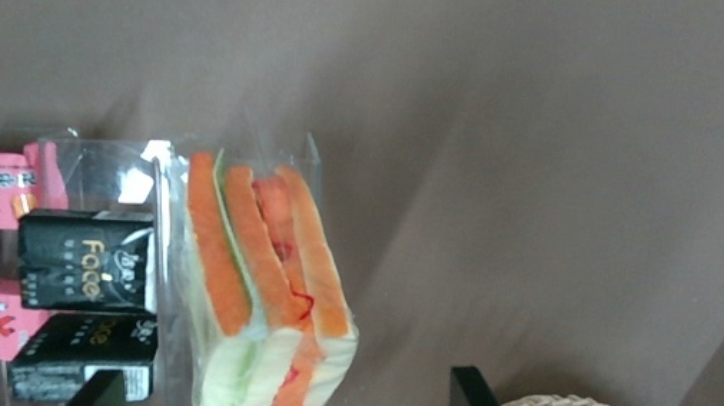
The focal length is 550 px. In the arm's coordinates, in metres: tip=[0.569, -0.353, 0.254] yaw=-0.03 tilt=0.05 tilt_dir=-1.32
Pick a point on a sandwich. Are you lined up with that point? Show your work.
Sandwich: at (266, 312)
Where the gripper would land: (295, 353)
Offset right in the picture ~ -0.008 m
Offset up in the picture ~ 0.013 m
Picture right, in the arm's axes = (cos(yaw), sin(yaw)) = (cos(-0.03), sin(-0.03)) = (1.000, -0.030)
Picture up, in the arm's axes = (-sin(yaw), cos(yaw)) = (0.030, 1.000)
Move = offset right * picture right + offset up * picture up = -0.008 * (1.000, -0.030) + 0.013 * (0.030, 1.000) = (-0.008, 0.013) m
Target = tip + move = (0.569, -0.353) + (-0.008, 0.013) = (0.561, -0.340) m
Distance to move = sqrt((-0.008)**2 + 0.013**2) = 0.015 m
Lined up (within 0.02 m)? 0.015 < 0.02, so yes
